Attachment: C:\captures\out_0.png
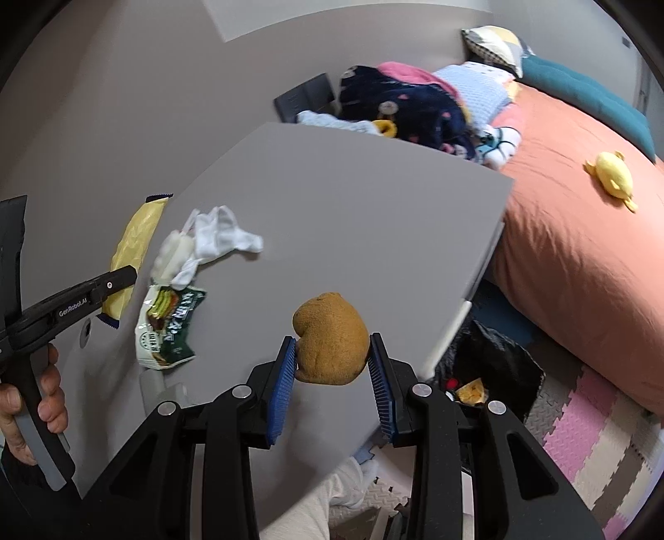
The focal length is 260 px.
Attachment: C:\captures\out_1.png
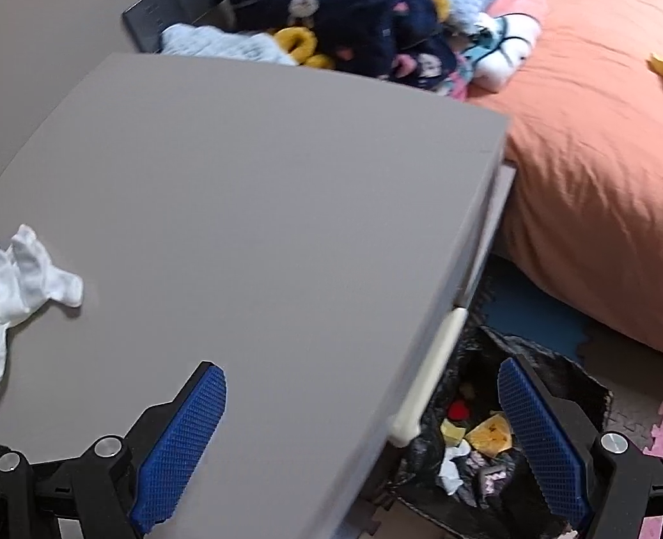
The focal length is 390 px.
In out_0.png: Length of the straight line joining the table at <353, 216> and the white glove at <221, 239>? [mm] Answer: 148 millimetres
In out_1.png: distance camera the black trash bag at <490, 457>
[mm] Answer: 736 millimetres
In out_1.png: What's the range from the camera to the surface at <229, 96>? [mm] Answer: 287 millimetres
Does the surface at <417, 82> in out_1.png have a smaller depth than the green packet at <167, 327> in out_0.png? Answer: no
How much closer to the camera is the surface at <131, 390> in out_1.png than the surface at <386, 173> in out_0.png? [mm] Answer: 89 millimetres
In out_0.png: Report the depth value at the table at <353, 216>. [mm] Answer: 259 millimetres
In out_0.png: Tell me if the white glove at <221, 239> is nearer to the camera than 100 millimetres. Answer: no
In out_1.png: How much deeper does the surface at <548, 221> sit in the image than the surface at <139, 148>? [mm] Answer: 339 millimetres
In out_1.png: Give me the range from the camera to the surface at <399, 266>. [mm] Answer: 194 millimetres
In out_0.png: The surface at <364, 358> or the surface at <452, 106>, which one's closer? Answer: the surface at <364, 358>
